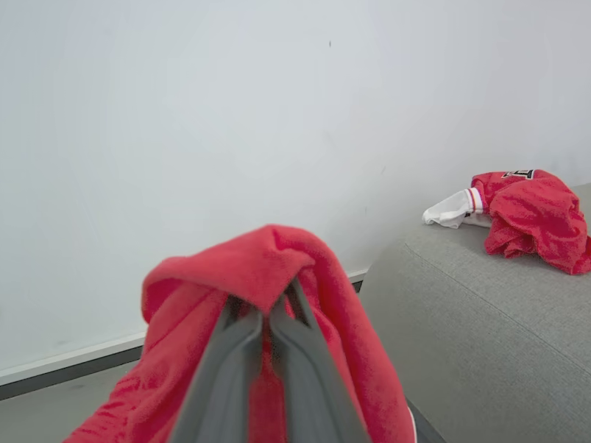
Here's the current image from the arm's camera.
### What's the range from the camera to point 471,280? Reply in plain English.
Point 471,280 has a depth from the camera of 529 millimetres.

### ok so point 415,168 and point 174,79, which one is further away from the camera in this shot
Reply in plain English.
Seen from the camera, of point 415,168 and point 174,79 the further one is point 415,168.

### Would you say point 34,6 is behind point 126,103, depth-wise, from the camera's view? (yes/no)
no

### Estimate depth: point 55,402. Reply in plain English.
The z-distance from the camera to point 55,402 is 626 millimetres.

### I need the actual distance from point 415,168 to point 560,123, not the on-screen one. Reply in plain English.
The actual distance between point 415,168 and point 560,123 is close to 572 millimetres.

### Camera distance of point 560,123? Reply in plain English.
Relative to the camera, point 560,123 sits at a depth of 1150 millimetres.

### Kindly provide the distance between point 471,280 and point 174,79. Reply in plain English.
The vector from point 471,280 to point 174,79 has a length of 533 millimetres.

